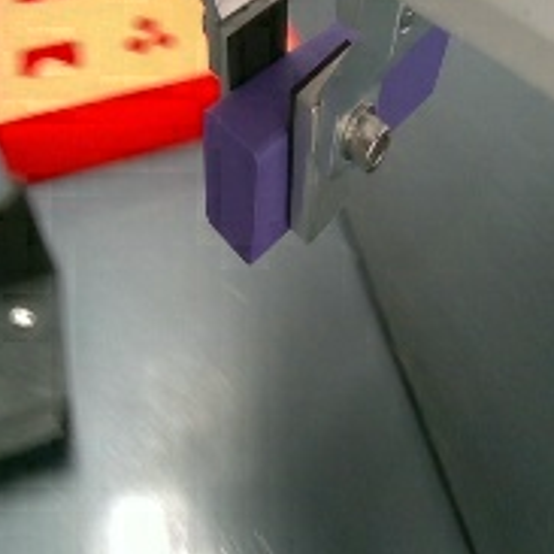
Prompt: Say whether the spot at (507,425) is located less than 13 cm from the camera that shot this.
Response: No.

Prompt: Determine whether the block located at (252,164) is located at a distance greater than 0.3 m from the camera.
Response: No.

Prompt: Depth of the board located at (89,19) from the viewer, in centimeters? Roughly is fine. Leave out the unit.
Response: 37

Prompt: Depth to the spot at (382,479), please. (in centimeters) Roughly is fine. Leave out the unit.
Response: 28

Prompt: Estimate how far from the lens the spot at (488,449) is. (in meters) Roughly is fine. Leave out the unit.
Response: 0.26

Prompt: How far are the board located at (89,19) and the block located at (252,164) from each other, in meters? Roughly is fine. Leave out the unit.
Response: 0.31

